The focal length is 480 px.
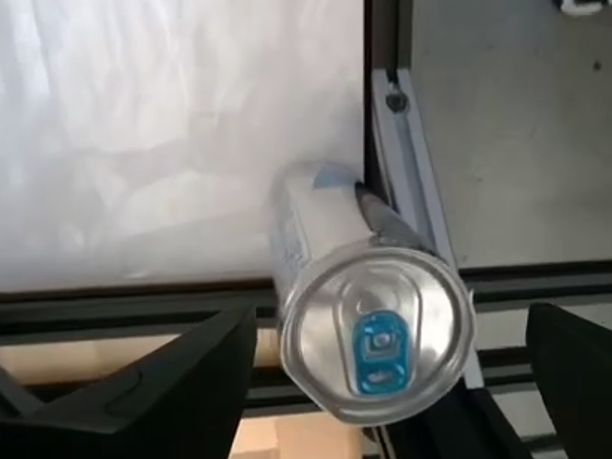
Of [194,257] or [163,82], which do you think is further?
[194,257]

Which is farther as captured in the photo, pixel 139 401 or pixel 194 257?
pixel 194 257

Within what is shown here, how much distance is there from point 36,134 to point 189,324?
0.376 ft

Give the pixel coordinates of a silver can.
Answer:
[362,316]

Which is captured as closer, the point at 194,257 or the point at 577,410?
the point at 577,410

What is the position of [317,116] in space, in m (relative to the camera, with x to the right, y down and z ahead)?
(0.006, -0.056, 0.240)

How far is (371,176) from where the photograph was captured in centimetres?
23.9

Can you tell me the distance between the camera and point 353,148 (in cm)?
24.5

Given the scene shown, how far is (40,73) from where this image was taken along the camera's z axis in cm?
22.8

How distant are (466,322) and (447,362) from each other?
1.3 cm

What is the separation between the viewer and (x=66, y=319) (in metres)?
0.247

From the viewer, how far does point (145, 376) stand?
0.073 metres

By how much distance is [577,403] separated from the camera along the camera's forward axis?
0.265 feet

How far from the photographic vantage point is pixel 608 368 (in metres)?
0.072

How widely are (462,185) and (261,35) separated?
642mm

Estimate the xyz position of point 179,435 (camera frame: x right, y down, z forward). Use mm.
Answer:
(-19, 31, 72)

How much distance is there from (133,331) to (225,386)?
174 millimetres

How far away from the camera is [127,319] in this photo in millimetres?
248
